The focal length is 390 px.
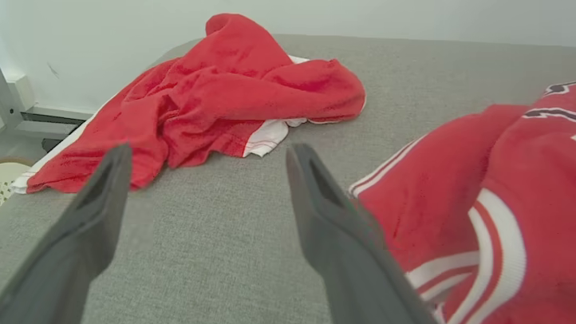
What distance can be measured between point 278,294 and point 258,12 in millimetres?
584

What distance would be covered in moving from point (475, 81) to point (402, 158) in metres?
0.173

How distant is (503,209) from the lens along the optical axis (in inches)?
7.62

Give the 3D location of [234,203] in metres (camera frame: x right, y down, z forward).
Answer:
(-0.039, 0.031, 0.283)

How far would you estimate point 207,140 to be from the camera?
306 mm

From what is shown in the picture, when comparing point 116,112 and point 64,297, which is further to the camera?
point 116,112

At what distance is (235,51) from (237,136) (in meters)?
0.118

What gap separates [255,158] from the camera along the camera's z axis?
0.316 metres

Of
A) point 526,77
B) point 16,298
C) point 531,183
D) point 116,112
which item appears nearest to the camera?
point 16,298

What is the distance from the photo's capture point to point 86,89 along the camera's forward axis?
0.868m

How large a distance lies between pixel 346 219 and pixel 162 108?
265mm

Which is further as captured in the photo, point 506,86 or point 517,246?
point 506,86

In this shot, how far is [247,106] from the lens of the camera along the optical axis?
0.298 m

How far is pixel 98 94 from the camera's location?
0.868m

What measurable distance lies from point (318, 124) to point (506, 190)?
0.551 ft

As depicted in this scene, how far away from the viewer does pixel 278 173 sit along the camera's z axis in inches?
11.94

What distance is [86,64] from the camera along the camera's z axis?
82.5cm

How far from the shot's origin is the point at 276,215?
0.905ft

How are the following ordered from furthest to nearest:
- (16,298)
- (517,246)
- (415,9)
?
(415,9)
(517,246)
(16,298)

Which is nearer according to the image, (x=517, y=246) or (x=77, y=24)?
(x=517, y=246)

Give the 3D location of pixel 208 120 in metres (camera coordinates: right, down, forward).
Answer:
(-0.061, -0.033, 0.295)

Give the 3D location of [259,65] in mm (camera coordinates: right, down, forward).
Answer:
(-27, -94, 376)

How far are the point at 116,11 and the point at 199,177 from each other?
61.6 cm
